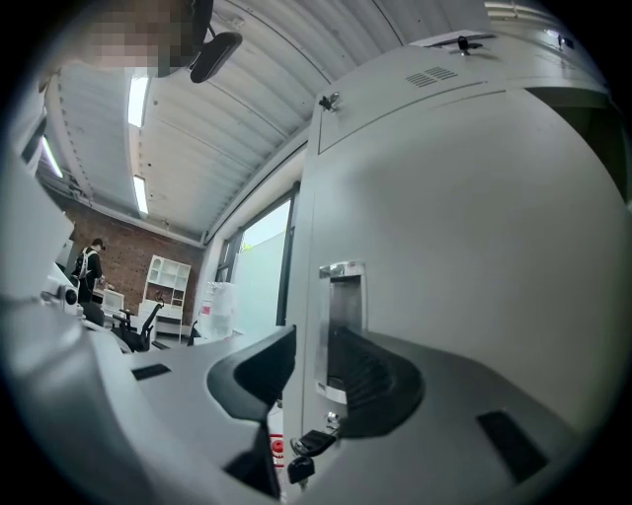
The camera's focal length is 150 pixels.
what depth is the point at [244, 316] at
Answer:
179.6 cm
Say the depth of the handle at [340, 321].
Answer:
11.2 cm
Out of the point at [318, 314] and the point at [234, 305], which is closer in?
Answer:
the point at [318, 314]
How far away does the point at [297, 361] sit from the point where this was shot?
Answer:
11.5 cm
